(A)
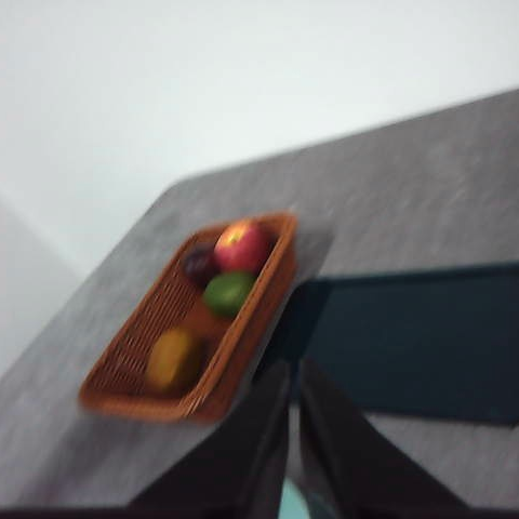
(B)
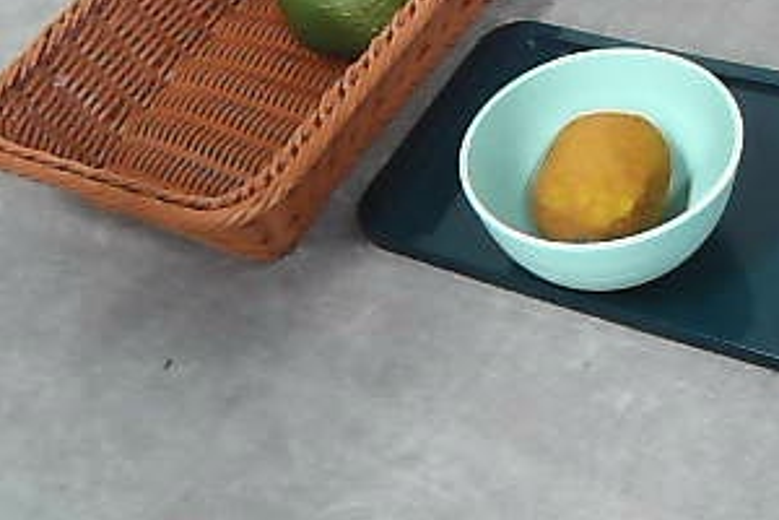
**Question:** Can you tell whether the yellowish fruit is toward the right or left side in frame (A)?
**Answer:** Left.

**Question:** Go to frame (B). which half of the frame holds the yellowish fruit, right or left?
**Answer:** Right.

